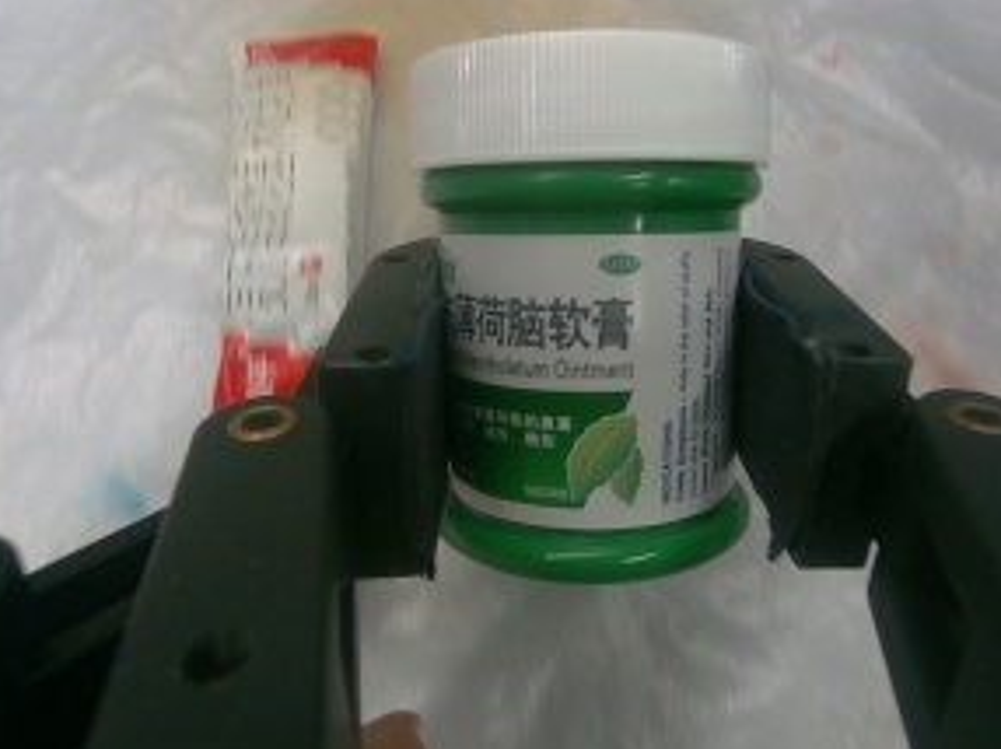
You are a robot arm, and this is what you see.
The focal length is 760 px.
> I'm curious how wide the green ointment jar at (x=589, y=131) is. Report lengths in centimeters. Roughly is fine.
Maybe 3 centimeters.
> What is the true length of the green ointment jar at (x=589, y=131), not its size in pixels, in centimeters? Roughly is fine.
Looks like 6 centimeters.
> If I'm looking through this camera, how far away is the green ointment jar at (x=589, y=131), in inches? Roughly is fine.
I'd estimate 3 inches.
